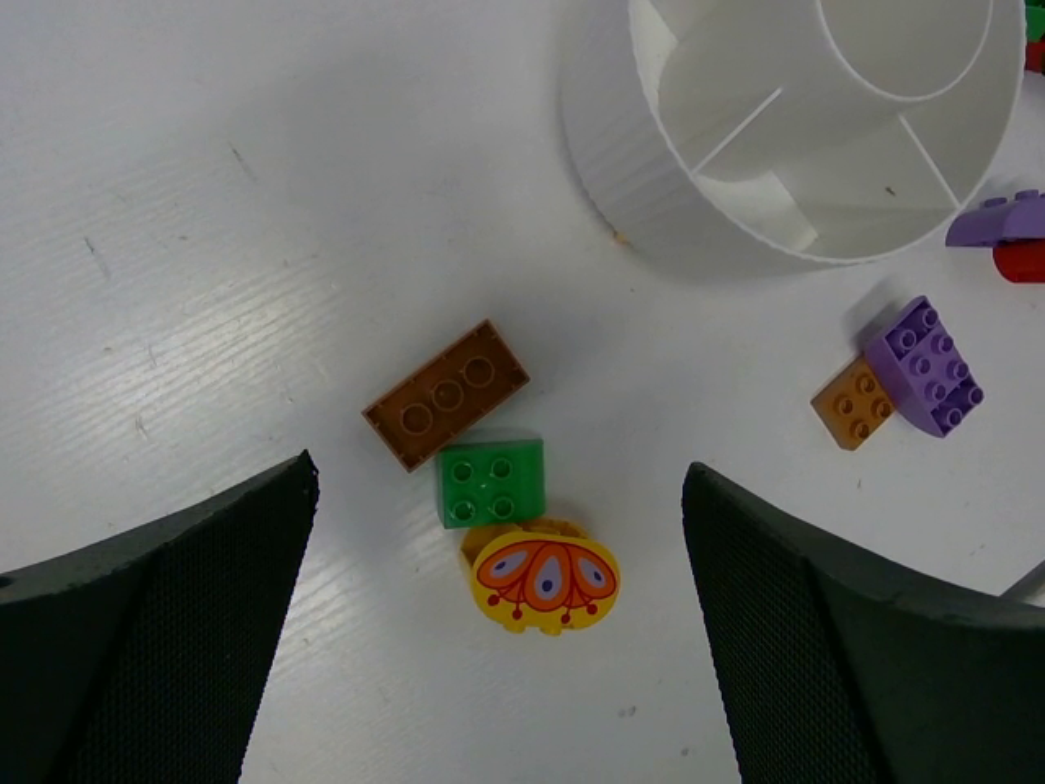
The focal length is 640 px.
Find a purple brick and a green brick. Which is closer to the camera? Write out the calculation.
Purple brick: pixel (920, 368), depth ≈ 30.0 cm
Green brick: pixel (492, 482), depth ≈ 26.1 cm
Compare the depths: 26.1 < 30.0
Answer: green brick
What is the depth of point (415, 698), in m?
0.280
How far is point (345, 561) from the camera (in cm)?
26.8
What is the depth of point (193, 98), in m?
0.241
